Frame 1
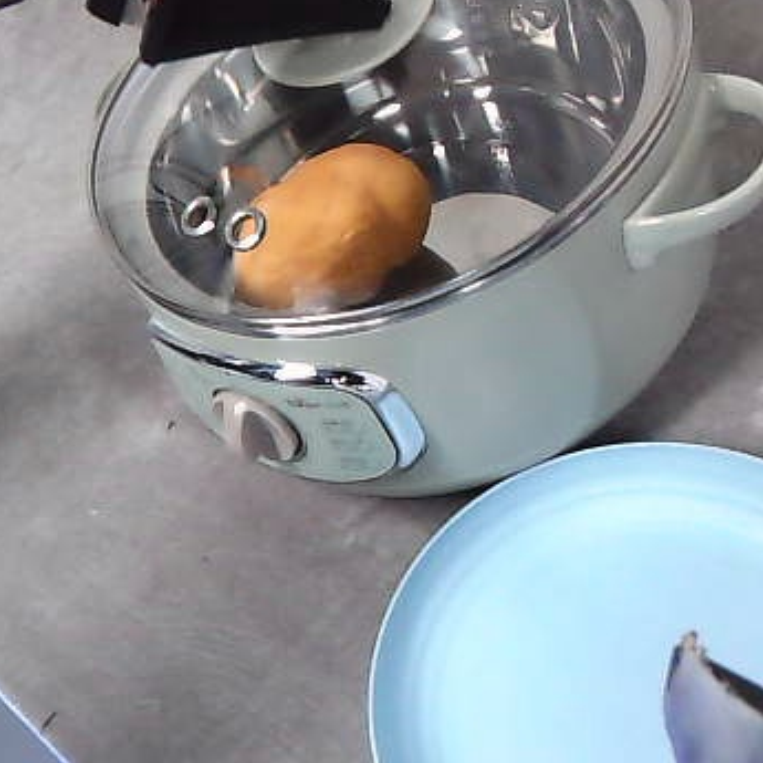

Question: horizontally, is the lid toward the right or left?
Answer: right

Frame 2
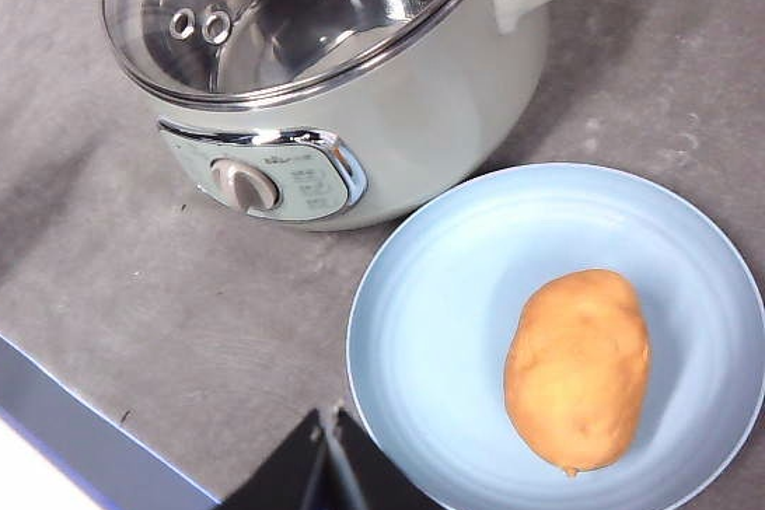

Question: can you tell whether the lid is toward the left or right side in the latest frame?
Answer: left

